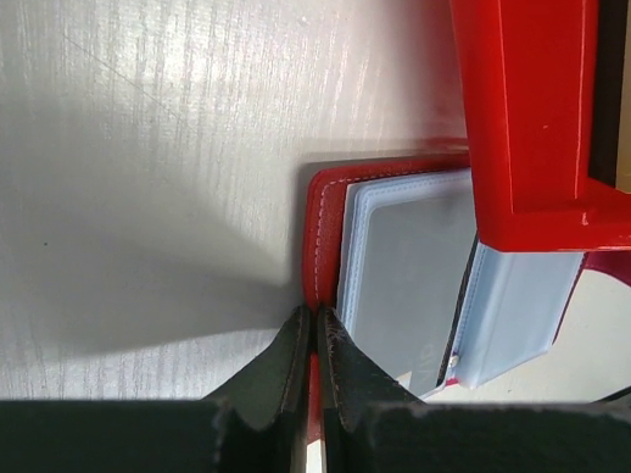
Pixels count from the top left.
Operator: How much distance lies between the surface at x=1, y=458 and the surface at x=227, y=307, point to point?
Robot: Looks like 102 millimetres.
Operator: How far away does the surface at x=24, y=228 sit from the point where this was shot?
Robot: Approximately 99 millimetres.
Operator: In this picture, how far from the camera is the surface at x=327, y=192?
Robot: I'd say 127 millimetres.
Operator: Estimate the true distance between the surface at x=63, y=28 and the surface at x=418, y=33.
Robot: That's roughly 85 millimetres.
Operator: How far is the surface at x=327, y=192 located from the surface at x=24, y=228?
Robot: Looks like 70 millimetres.
